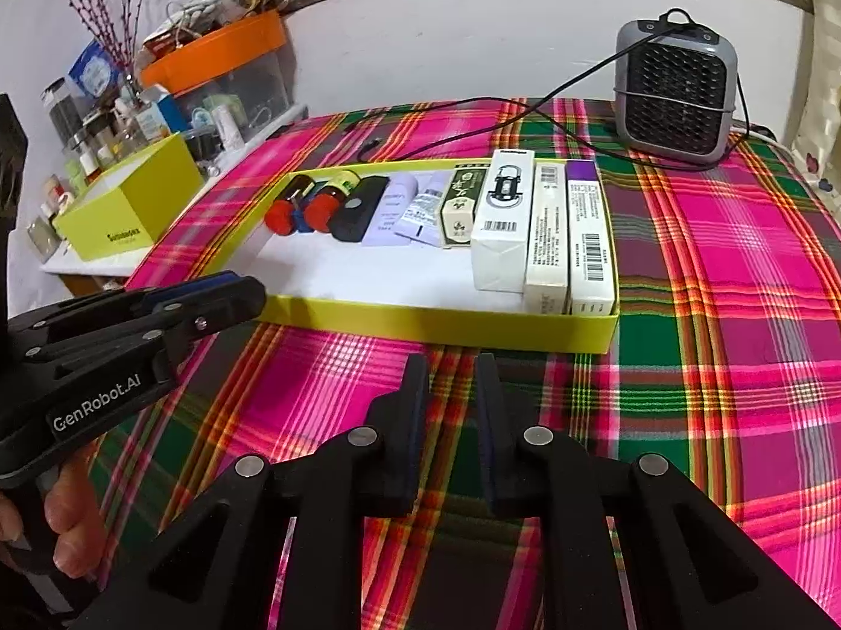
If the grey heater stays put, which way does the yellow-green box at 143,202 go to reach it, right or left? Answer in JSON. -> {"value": "right"}
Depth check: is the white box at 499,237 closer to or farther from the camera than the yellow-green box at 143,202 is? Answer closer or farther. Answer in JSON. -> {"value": "closer"}
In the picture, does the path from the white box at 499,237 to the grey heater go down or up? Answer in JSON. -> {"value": "up"}
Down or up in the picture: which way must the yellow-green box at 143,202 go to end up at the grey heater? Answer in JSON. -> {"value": "up"}
